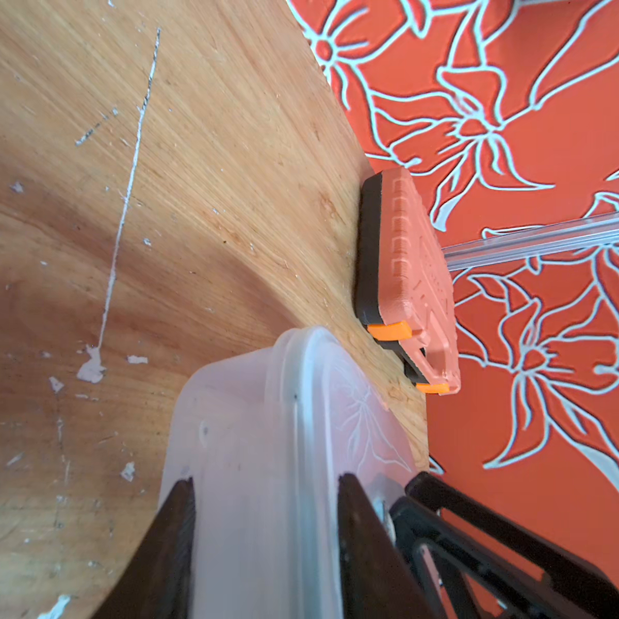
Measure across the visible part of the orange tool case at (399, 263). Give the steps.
Real size: about 26.1 cm
Endpoints: (391, 169), (411, 380)
Size in pixels = sqrt((411 - 391)^2 + (380 - 169)^2) = 212 px
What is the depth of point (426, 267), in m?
0.43
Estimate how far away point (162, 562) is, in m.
0.07
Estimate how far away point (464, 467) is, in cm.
56.7
